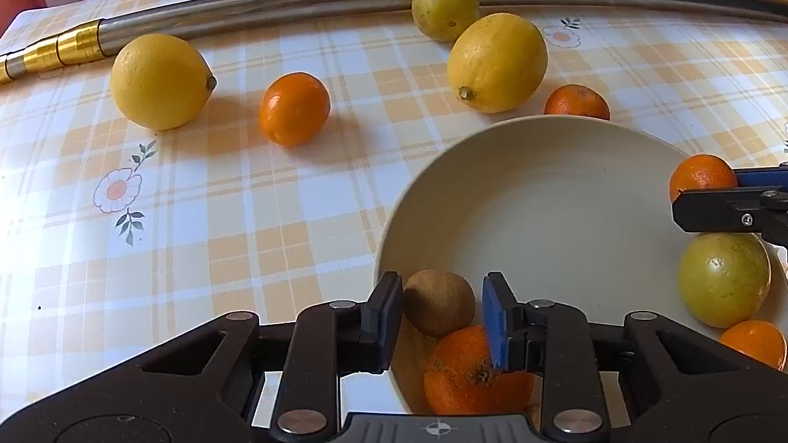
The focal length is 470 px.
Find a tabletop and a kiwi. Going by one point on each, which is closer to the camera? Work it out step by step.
Tabletop: pixel (198, 226), depth ≈ 20.7 cm
Kiwi: pixel (438, 302), depth ≈ 14.8 cm
Depths: 14.8 < 20.7
Answer: kiwi
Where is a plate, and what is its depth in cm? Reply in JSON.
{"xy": [549, 200], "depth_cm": 23.2}
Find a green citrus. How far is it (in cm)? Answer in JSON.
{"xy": [444, 7], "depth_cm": 29.7}
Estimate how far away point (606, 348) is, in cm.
9.0
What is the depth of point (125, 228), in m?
0.200
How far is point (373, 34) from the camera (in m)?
0.324
